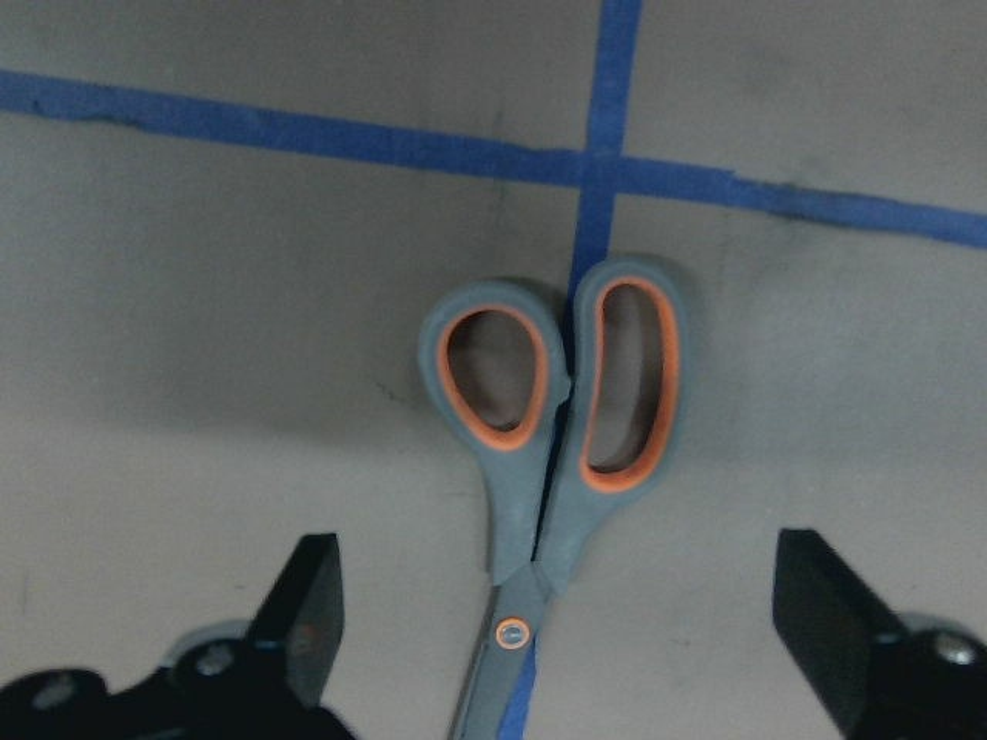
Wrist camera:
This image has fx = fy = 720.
Does the handle at x=583, y=494 lie on the left-hand or right-hand side of the gripper? -> Right.
The gripper needs to line up with the scissors at x=532, y=558; what side-to-side move does that take? -> Left by 0.5 cm.
Along the gripper's axis, how far is the scissors at x=532, y=558 ahead of the jaws? -> Approx. 5.7 cm.
Given the gripper's current pointing direction, how far ahead of the fingertips is the handle at x=583, y=494? -> Approx. 5.5 cm.
